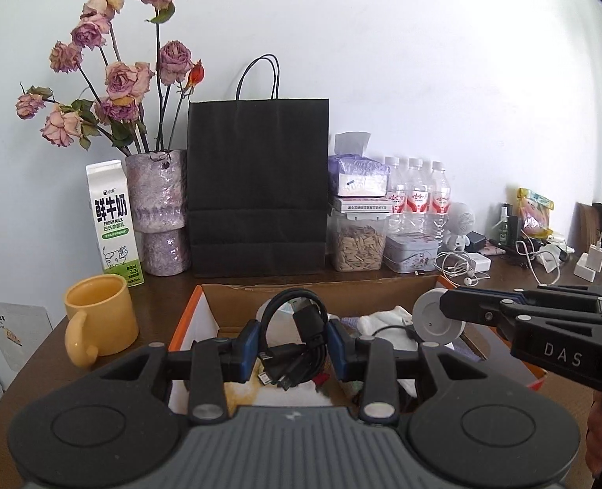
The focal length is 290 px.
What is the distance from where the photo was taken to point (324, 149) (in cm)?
48.9

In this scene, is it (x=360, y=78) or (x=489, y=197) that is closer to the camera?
(x=360, y=78)

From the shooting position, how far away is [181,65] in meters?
0.36

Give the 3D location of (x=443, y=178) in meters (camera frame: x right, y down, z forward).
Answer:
(0.337, -0.157, 0.622)

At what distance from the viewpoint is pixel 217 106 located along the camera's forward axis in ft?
1.52

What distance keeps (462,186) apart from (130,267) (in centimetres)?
78.4

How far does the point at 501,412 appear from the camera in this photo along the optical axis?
0.157 feet

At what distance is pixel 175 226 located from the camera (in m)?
0.50

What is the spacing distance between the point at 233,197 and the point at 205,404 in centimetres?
47.3

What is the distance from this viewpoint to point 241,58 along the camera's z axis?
516 mm

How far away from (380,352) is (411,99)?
0.66 metres

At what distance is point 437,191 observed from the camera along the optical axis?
0.62 meters

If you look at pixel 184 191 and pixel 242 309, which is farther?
pixel 184 191

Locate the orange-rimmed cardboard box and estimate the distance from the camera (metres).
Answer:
[233,305], 0.356 metres

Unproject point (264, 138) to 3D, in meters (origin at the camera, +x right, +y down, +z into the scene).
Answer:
(-0.063, -0.185, 0.485)

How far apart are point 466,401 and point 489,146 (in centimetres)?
81.8

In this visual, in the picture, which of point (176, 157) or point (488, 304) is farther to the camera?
point (176, 157)

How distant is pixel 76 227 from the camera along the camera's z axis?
57.0 cm
